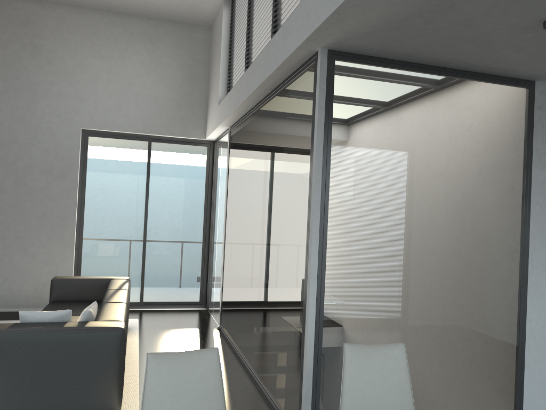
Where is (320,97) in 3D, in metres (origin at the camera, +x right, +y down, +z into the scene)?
(0.32, -0.72, 3.20)

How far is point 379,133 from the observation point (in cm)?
333

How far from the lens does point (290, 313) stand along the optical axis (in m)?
3.55

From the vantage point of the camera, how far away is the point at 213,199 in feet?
24.7

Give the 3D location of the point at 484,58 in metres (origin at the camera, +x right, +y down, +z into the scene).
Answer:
(1.45, -1.00, 3.25)

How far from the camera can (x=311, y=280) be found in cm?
317

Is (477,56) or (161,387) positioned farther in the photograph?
(477,56)

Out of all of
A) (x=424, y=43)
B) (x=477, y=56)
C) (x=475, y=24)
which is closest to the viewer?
(x=475, y=24)

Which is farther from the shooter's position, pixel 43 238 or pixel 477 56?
pixel 43 238

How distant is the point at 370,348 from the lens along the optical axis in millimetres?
2280

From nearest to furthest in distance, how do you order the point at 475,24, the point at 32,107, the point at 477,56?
the point at 475,24
the point at 477,56
the point at 32,107

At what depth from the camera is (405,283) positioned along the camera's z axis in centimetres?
338

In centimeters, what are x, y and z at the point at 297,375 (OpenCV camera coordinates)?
(17, 120, 333)

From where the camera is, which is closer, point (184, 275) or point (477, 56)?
point (477, 56)

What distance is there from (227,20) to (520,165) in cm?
440

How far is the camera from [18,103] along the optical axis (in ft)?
22.3

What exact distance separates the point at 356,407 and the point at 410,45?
222 centimetres

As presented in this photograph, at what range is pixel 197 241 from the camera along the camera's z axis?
7615 millimetres

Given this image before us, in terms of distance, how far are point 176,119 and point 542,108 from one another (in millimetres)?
5213

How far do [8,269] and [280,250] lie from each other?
4830 millimetres

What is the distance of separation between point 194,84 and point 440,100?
4860mm

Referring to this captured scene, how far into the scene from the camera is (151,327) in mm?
6212

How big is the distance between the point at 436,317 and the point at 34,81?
6328mm
